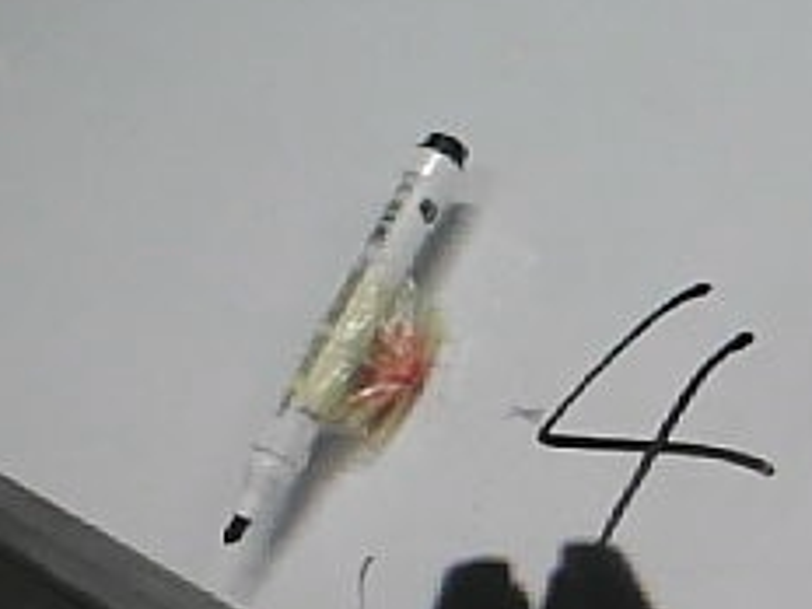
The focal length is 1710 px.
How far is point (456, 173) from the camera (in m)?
0.49
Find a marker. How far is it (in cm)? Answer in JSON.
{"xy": [313, 397], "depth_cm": 46.0}
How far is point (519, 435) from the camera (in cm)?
44.5
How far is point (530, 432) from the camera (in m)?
0.44
